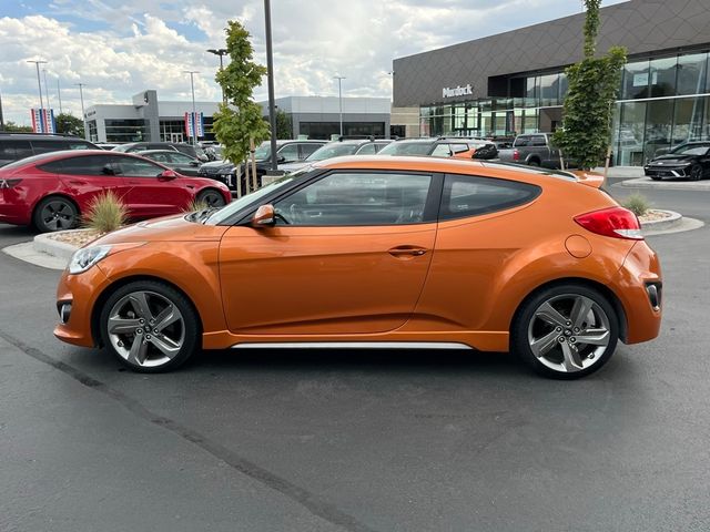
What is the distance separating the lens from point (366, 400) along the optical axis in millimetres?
4090

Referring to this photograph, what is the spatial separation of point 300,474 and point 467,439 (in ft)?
3.31

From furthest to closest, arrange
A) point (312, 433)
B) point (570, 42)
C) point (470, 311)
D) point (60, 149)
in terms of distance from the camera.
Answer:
point (570, 42) → point (60, 149) → point (470, 311) → point (312, 433)

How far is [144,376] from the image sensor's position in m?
4.50

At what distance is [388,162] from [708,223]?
1019 centimetres

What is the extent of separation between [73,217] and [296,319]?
8477 millimetres

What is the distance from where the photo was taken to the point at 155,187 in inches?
460

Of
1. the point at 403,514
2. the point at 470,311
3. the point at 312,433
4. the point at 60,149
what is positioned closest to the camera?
the point at 403,514

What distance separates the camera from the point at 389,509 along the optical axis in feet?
9.41

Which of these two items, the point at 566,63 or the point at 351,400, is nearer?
the point at 351,400

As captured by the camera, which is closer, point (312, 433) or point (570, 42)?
point (312, 433)

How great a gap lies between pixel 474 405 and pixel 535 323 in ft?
2.62

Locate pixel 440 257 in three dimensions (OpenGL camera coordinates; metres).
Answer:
(0.59, 0.06, -4.23)

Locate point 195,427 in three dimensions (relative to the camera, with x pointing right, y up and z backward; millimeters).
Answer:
(-960, -973, -3709)

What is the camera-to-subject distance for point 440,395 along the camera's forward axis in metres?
4.18

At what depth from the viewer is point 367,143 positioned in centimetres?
1745

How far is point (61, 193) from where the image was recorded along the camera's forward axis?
36.5ft

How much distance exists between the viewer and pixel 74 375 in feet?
14.9

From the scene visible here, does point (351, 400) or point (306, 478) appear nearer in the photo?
point (306, 478)

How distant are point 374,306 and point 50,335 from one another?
308cm

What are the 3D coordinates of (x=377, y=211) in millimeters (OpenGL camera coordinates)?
(162, 392, -4395)

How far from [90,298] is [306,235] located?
1.63 metres

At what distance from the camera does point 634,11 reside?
31359mm
